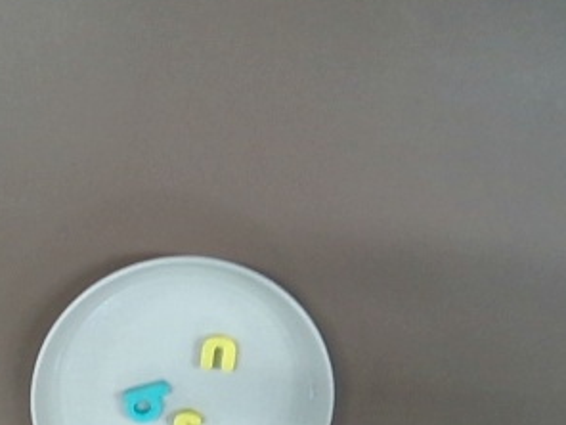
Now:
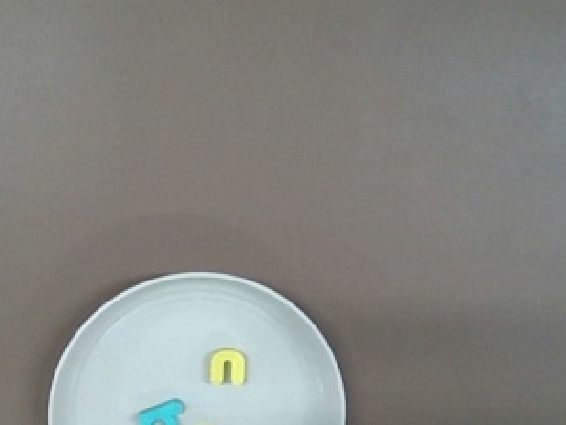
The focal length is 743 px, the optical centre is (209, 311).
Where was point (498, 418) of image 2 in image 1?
[482, 424]
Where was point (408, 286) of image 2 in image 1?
[409, 287]
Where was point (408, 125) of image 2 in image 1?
[429, 122]
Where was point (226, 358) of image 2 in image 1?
[217, 345]
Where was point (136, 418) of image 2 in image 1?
[121, 396]
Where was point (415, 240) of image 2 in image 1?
[423, 241]
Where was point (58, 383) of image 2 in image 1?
[44, 358]
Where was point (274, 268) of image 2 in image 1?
[276, 258]
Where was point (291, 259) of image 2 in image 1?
[294, 249]
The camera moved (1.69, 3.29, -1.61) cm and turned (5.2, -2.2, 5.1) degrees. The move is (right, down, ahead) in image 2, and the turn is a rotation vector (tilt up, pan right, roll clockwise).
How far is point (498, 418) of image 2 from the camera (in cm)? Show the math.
Same point in image 1: (482, 424)
Lens distortion: small
Without the rotation = (482, 424) rotated by (-5.2, 2.2, -5.1) degrees = (532, 469)
Parallax in y = 469 − 418 = 51 px
Pixels from centre = 469 − 311 = 158 px
Depth = (focal length × move down − pixels from centre × move ahead) / parallax = (743 × 3.29 − 158 × (-1.61)) / 51 = (2444.47 − (-254.38)) / 51 = 2698.85 / 51 = 52.9 cm
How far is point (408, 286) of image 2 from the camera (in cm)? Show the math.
Same point in image 1: (409, 287)
Lens distortion: small
Without the rotation = (409, 287) rotated by (-5.2, 2.2, -5.1) degrees = (440, 335)
Parallax in y = 335 − 286 = 49 px
Pixels from centre = 335 − 311 = 24 px
Depth = (focal length × move down − pixels from centre × move ahead) / parallax = (743 × 3.29 − 24 × (-1.61)) / 49 = (2444.47 − (-38.64)) / 49 = 2483.11 / 49 = 50.7 cm
